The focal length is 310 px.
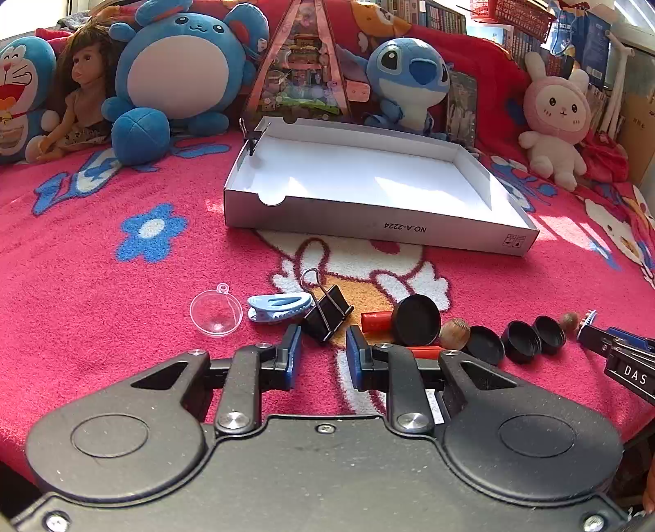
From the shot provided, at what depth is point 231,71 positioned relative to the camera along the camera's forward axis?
366mm

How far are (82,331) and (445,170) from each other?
1.472ft

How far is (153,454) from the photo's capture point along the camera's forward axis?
0.142ft

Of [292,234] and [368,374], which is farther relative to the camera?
[292,234]

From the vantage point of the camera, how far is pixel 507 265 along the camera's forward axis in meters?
0.258

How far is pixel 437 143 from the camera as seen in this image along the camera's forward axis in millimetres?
418

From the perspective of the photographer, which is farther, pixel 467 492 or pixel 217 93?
pixel 217 93

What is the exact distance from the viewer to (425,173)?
0.383 meters

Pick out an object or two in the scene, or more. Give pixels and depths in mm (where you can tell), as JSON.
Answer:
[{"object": "pink blanket", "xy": [123, 327], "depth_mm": 154}, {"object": "blue clip", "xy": [278, 307], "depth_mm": 169}, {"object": "white tray", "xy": [369, 180], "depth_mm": 335}, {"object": "clear dome", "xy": [216, 313]}, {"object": "black binder clip", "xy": [328, 313], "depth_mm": 175}]

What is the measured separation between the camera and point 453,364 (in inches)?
3.48

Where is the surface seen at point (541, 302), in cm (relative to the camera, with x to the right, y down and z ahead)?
(19.7, 4.1, 22.7)

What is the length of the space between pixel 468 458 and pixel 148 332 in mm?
174

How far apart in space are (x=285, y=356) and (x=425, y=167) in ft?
1.211

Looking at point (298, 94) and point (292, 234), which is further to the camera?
point (298, 94)

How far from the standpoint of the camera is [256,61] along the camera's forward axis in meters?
0.396

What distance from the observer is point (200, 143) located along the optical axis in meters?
0.374

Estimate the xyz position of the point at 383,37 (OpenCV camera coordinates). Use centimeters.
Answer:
(10.5, -39.9, 44.1)

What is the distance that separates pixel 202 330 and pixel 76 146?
42.7 centimetres
